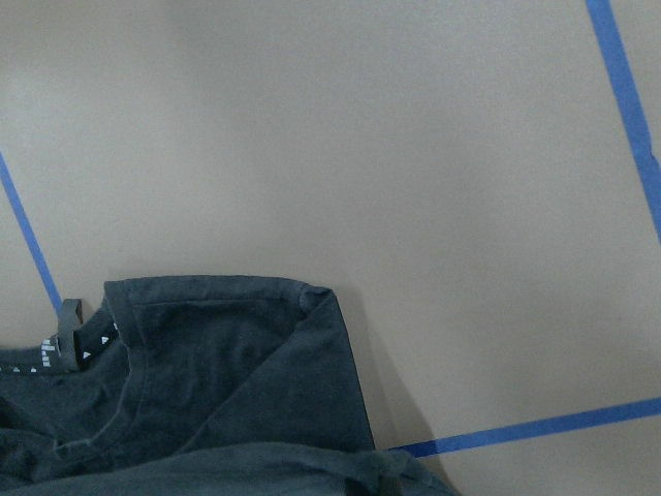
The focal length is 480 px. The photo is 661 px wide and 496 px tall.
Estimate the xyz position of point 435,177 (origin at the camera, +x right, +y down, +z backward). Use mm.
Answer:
(59, -39, -271)

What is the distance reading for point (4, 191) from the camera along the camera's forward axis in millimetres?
360

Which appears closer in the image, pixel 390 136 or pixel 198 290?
pixel 390 136

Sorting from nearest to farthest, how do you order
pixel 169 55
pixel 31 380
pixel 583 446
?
1. pixel 583 446
2. pixel 169 55
3. pixel 31 380

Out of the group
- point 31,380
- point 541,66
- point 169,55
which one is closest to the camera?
point 541,66

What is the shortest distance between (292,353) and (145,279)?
4.64 inches

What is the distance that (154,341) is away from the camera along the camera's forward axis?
337mm

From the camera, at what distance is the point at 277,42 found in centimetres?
28.3

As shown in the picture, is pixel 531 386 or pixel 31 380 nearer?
pixel 531 386

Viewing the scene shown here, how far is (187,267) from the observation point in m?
0.326

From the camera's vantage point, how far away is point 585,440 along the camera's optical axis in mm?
272

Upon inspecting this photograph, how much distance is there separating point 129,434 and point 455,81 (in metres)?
0.336

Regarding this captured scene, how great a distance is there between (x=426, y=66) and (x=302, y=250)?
12.9 cm

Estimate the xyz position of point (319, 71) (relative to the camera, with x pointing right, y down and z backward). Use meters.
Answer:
(-0.007, -0.102, -0.279)

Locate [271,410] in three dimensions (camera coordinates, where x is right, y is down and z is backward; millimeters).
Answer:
(-40, 109, -316)

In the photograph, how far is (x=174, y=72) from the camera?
0.304 metres

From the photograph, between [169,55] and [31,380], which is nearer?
[169,55]

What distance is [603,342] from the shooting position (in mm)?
260

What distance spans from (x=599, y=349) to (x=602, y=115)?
0.125 meters

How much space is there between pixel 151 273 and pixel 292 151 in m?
0.136

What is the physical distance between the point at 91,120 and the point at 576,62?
0.302m

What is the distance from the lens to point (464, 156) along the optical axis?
26.5 centimetres

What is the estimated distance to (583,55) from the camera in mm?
241
